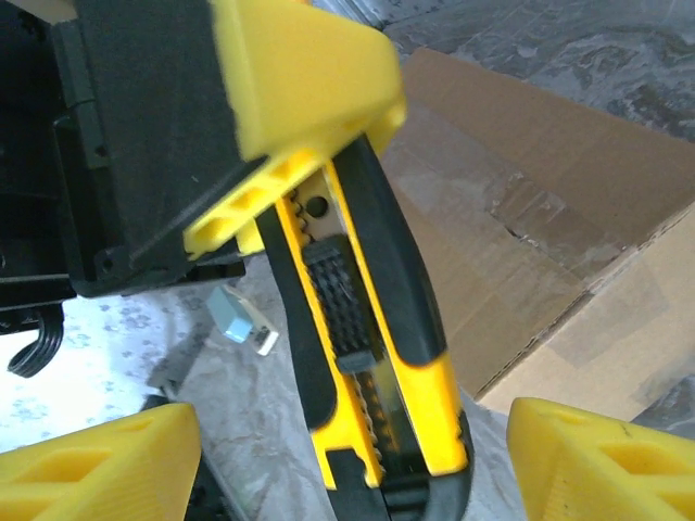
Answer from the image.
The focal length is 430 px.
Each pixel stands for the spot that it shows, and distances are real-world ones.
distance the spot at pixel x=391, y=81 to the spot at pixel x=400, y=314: 0.05 meters.
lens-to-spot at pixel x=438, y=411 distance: 0.09 meters.
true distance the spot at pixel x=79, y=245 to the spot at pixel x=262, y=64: 0.06 meters.
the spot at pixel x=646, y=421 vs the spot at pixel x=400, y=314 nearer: The spot at pixel x=400, y=314.
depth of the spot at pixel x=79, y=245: 0.10 meters.
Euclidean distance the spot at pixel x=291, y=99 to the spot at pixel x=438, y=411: 0.07 meters.
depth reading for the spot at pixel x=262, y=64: 0.08 meters.
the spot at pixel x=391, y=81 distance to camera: 0.09 meters.
